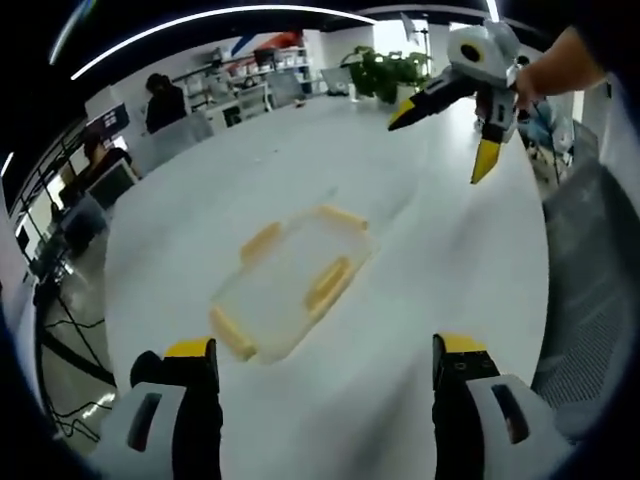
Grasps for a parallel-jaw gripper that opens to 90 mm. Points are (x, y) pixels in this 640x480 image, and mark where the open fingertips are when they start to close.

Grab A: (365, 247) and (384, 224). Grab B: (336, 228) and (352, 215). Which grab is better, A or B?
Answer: B

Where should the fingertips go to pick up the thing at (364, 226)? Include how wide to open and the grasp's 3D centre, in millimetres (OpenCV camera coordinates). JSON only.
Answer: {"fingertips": [[324, 231], [370, 214]], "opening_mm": 65, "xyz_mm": [29, -23, 265]}

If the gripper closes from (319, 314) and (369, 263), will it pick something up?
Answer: No

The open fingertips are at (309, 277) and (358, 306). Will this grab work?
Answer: Yes

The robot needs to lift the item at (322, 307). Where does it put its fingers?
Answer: [[299, 320], [357, 268]]

